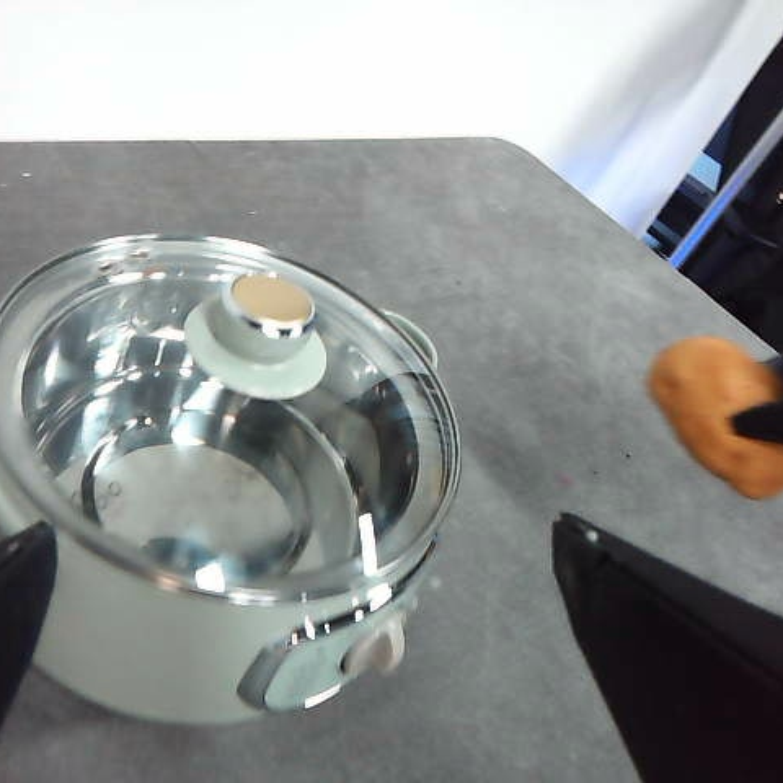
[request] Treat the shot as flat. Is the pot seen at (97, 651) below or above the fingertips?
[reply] Below
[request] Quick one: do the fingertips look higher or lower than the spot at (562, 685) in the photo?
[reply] Higher
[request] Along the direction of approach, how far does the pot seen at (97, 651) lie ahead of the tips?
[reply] 15.1 centimetres
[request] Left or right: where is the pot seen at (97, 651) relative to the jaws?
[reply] Left
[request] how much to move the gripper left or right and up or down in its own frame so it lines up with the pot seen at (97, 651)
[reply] 9.1 centimetres to the left, 14.9 centimetres down
